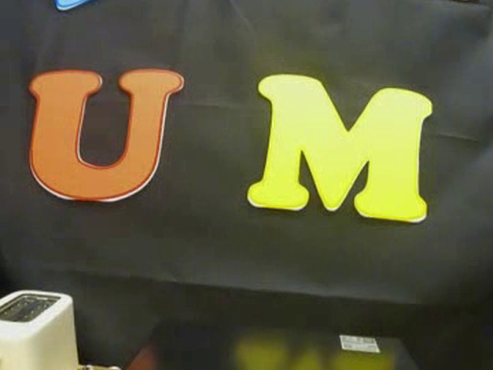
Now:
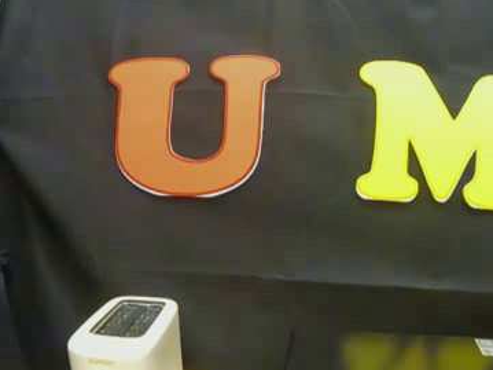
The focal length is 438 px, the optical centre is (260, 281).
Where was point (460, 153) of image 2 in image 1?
[353, 163]
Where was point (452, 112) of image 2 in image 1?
[347, 124]
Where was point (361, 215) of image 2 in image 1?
[254, 222]
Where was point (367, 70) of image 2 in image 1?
[266, 84]
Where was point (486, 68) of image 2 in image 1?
[386, 81]
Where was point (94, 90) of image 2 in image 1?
[16, 99]
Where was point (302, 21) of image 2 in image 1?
[210, 37]
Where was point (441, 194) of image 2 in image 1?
[332, 203]
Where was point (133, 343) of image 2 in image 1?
[20, 327]
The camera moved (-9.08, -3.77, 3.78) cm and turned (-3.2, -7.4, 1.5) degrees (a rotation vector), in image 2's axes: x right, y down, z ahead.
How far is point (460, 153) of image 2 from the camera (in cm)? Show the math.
Match in image 1: (353, 163)
Lens distortion: too large to triangulate
Depth by eye ≈ 67.1 cm
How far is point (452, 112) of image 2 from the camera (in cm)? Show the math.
Match in image 1: (347, 124)
Lens distortion: too large to triangulate
Depth by eye ≈ 65.2 cm
